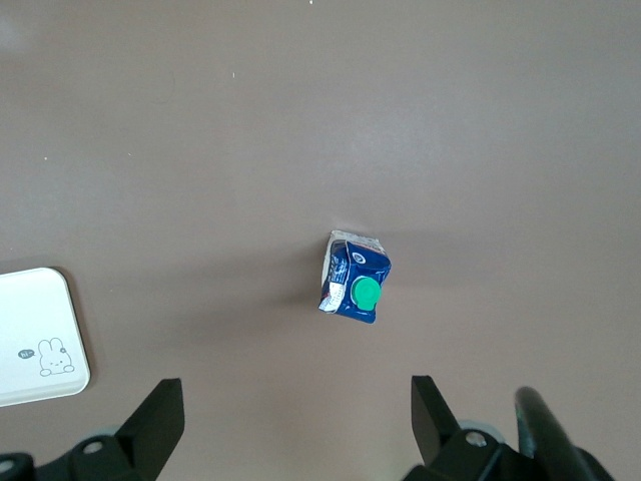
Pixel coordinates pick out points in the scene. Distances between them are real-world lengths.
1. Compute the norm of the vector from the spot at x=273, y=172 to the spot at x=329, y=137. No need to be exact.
0.10 m
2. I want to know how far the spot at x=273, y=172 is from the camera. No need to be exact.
0.61 m
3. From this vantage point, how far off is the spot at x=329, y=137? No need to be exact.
0.60 m
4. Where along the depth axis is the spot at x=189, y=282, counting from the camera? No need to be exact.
0.63 m
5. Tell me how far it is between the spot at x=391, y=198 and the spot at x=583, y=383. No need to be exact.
0.45 m
